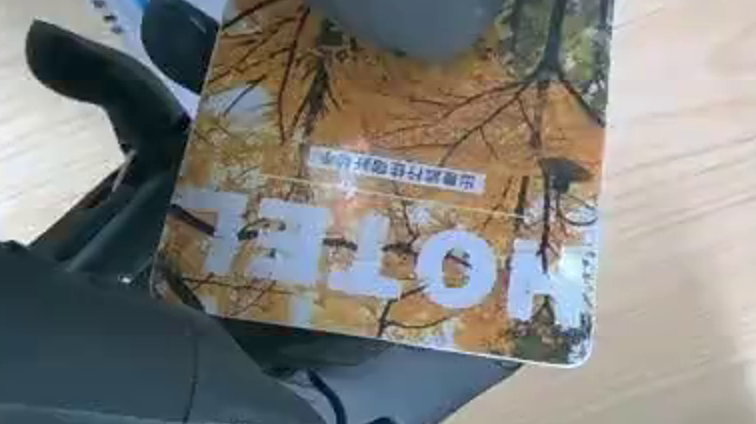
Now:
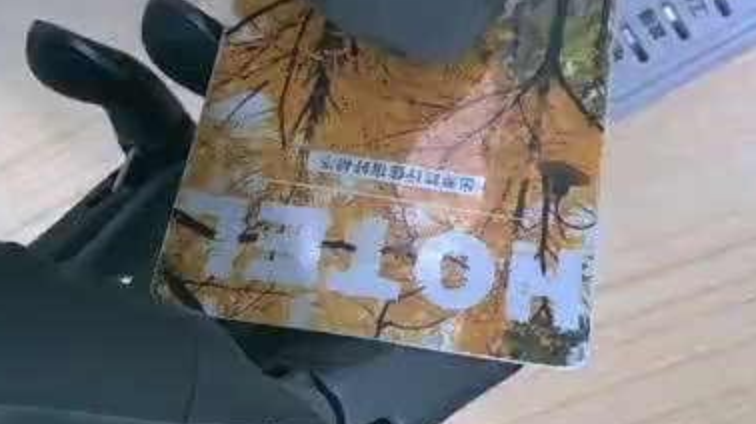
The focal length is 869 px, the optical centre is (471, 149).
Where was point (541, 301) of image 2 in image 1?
moved
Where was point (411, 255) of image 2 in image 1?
moved
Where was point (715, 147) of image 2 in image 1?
hidden
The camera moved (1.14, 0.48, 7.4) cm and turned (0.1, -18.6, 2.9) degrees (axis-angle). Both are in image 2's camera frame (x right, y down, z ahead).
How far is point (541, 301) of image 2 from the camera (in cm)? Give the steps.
Same point in image 1: it moved, so can't triangulate
Depth by eye ≈ 11.1 cm
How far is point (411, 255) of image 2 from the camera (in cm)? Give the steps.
Same point in image 1: it moved, so can't triangulate
Depth by eye ≈ 11.2 cm
